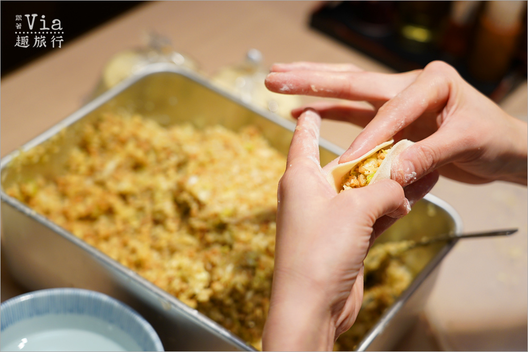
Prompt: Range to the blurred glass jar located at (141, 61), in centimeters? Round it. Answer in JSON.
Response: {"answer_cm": 55}

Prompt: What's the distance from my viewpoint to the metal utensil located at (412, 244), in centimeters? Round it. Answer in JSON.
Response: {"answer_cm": 44}

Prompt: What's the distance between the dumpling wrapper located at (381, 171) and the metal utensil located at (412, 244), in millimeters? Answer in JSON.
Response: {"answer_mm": 125}

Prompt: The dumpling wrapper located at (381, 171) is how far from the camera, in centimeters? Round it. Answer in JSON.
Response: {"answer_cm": 33}

